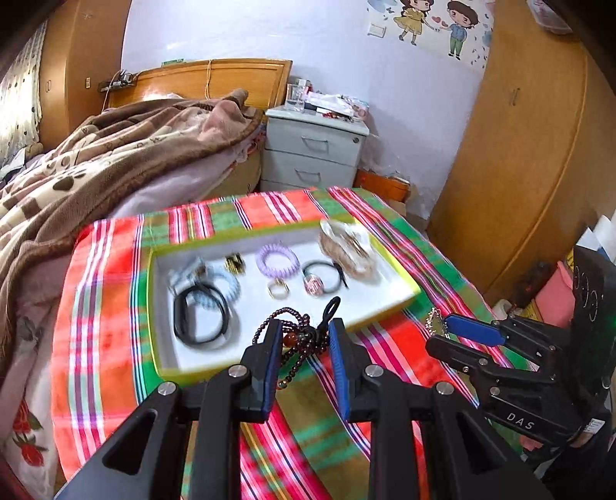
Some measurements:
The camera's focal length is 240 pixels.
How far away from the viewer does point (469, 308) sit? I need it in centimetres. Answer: That's 28.9 centimetres.
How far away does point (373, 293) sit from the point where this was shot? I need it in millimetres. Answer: Point (373, 293) sits about 278 millimetres away.
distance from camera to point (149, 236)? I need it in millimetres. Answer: Its depth is about 275 millimetres.
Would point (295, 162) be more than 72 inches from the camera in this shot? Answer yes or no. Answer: no
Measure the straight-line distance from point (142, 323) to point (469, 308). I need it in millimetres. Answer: About 423 millimetres, straight-line.
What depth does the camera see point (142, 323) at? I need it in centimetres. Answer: Close to 19.2 centimetres.
